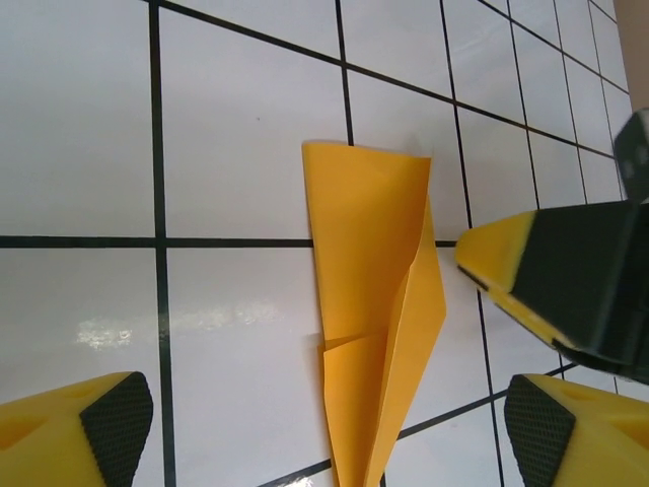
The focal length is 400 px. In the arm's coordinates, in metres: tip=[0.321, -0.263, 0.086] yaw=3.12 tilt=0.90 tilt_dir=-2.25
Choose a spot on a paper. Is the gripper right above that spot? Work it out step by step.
Paper: at (377, 266)
Where the gripper would land: (205, 367)
Gap right in the picture ≈ 0.090 m
Gap up in the picture ≈ 0.047 m
Picture right, in the arm's axes = (cos(yaw), sin(yaw)) = (cos(3.12), sin(3.12)) = (-1.000, 0.022)
Picture up, in the arm's axes = (-sin(yaw), cos(yaw)) = (-0.022, -1.000)
Move = gap right × picture right + gap up × picture up = 0.090 × (-1.000, 0.022) + 0.047 × (-0.022, -1.000) = (-0.091, -0.045) m
Target = tip + move = (0.321, -0.263) + (-0.091, -0.045) = (0.230, -0.308) m
Length of the move = √((-0.091)² + (-0.045)²) = 0.102 m
Lined up (within 0.02 m)? 0.102 ≥ 0.02, so no
